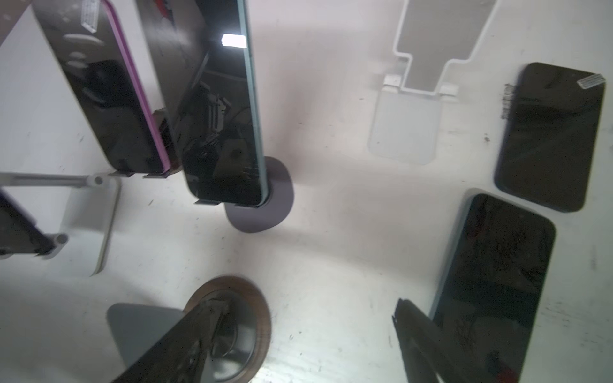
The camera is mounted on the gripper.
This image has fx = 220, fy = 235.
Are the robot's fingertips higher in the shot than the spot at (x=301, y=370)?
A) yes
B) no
A
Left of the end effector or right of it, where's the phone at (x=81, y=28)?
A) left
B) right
A
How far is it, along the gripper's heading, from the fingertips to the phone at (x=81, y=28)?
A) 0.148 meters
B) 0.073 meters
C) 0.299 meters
A
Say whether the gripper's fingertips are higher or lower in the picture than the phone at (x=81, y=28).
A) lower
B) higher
A
